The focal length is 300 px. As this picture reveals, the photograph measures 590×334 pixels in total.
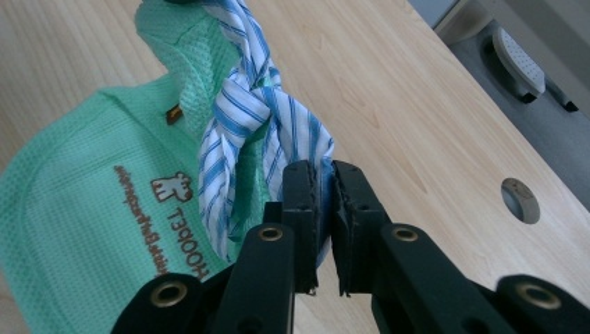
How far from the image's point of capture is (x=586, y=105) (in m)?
0.951

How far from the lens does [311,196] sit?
76 millimetres

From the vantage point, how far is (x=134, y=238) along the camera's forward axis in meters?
0.170

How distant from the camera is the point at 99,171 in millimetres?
180

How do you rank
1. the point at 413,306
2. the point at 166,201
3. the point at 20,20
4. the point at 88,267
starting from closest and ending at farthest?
the point at 413,306, the point at 88,267, the point at 166,201, the point at 20,20

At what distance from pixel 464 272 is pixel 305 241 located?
0.738ft

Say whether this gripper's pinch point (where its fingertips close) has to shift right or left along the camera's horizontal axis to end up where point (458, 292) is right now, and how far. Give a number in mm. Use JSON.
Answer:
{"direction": "right", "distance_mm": 19}

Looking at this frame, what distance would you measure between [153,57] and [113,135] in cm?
7.8

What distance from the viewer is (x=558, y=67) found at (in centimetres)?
97.1

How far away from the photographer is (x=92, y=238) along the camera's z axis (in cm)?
16.4

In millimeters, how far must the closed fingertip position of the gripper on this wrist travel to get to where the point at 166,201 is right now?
114

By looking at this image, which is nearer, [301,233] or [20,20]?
[301,233]

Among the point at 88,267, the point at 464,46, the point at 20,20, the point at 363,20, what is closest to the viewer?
the point at 88,267

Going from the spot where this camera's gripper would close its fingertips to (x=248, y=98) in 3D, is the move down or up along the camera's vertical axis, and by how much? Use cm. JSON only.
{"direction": "up", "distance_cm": 2.8}

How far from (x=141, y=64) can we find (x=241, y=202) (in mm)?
178

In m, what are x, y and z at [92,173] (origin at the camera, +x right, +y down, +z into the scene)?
(-0.120, 0.004, 0.179)

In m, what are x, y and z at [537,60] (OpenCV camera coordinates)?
(0.817, -0.356, 1.008)

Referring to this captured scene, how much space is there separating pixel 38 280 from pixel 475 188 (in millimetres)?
332

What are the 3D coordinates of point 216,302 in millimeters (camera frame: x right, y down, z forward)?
(-16, 28, 62)

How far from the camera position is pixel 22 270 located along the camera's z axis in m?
0.150

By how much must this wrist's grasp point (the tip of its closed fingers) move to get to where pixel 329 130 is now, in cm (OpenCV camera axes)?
(2.1, -3.8, 14.7)

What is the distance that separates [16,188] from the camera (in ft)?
0.535

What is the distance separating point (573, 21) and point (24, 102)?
51.52 inches

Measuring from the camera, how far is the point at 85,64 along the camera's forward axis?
0.697ft

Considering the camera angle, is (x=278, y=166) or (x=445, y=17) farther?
(x=445, y=17)

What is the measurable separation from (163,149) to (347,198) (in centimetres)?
15.6
